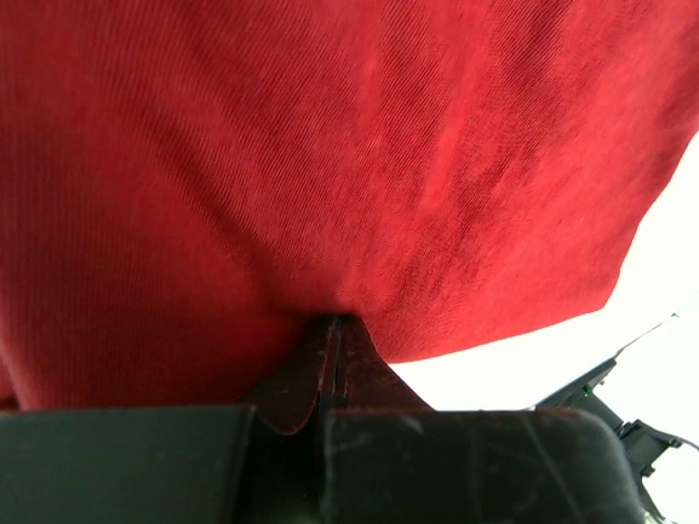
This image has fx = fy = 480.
Which one is deeper in the image, the point at (187, 357) or the point at (418, 317)?
the point at (418, 317)
Which one is deeper in the image, the point at (562, 397) or the point at (285, 249)?
the point at (562, 397)
Which one is deeper in the image, the point at (599, 479) or the point at (434, 62)?
the point at (434, 62)
Let me know the depth of the point at (333, 107).
About 8.4 centimetres.
Could you work out the distance between the point at (187, 357) and the point at (333, 107)?
Estimated: 5.7 centimetres.
Distance between the point at (599, 479) and the point at (434, 62) please
roughly 8.0 centimetres
